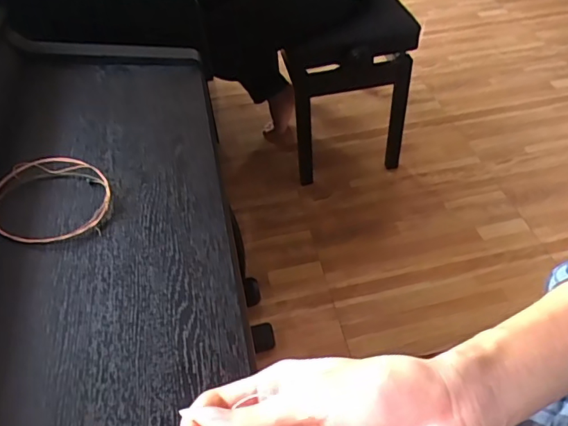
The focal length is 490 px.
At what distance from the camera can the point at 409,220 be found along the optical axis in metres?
1.36

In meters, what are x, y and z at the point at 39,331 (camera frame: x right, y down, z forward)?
(-0.169, 0.082, 0.345)

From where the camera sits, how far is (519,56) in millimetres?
1897

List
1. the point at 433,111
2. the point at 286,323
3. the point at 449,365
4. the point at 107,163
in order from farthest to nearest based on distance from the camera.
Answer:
the point at 433,111, the point at 286,323, the point at 107,163, the point at 449,365

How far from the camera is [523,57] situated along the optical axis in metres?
1.89

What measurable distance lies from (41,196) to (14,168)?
0.03 meters

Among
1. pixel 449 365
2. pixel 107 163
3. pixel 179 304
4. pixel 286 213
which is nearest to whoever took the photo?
pixel 449 365

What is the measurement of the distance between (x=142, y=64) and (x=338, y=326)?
0.77m

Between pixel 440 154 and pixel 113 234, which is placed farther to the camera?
pixel 440 154

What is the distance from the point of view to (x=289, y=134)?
169.1 cm

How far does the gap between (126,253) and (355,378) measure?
0.758 feet

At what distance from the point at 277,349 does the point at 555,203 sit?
897 mm

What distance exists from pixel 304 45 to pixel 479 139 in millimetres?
726

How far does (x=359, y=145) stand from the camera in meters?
1.60

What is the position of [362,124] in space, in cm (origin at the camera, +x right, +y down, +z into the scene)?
(27.2, -30.6, 167.9)

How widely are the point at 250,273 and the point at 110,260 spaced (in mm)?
881

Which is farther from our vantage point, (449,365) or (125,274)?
(125,274)

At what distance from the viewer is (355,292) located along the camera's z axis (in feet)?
4.03

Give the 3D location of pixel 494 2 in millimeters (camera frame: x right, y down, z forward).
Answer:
(979, -977, 2226)

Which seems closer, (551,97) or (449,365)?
(449,365)

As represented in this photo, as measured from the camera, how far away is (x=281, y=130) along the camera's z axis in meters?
1.74

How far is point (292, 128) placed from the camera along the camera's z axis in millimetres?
1719

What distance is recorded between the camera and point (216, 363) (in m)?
0.34
